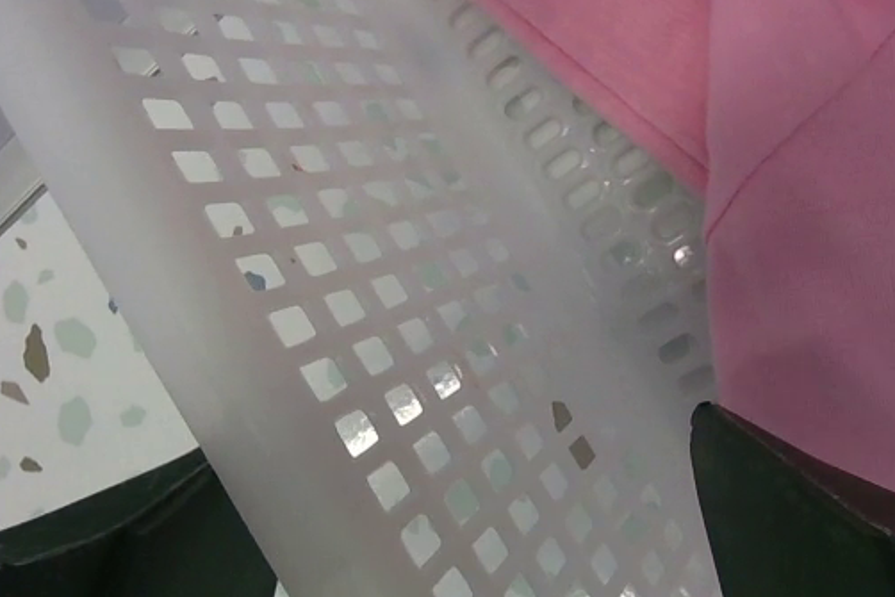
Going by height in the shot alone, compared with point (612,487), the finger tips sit higher.
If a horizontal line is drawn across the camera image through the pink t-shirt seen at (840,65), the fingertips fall below it.
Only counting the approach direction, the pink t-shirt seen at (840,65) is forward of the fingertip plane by 0.046 m.
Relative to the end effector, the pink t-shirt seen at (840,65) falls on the right.
